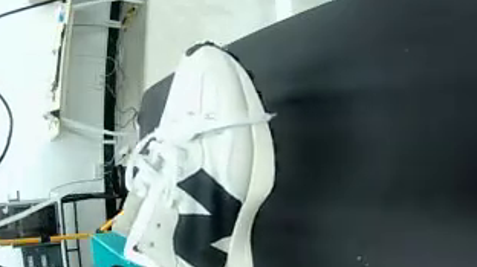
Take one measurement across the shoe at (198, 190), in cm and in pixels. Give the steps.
Real size ≈ 12.7 cm
Endpoints: (129, 190), (269, 190)
Apparent size = 269 - 129 = 140 px
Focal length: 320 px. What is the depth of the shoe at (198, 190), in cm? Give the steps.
Depth = focal length * real size / apparent size = 320 * 12.7 / 140 = 29.0 cm
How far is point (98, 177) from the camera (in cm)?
321.6
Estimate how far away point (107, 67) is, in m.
3.35
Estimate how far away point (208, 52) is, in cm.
26.7
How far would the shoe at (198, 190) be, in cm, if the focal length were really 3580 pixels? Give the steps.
Depth = focal length * real size / apparent size = 3580 * 12.7 / 140 = 324.8 cm
